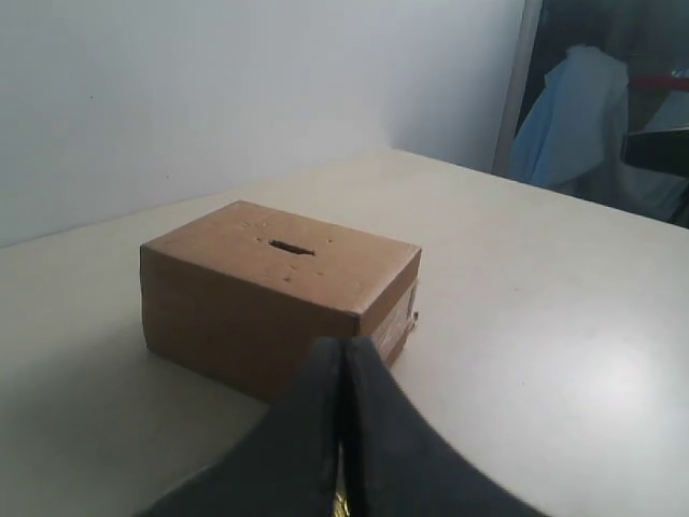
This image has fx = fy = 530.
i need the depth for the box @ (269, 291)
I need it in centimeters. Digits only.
37.2
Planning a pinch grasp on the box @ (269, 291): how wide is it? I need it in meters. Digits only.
0.164
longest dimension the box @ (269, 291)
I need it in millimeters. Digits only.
231
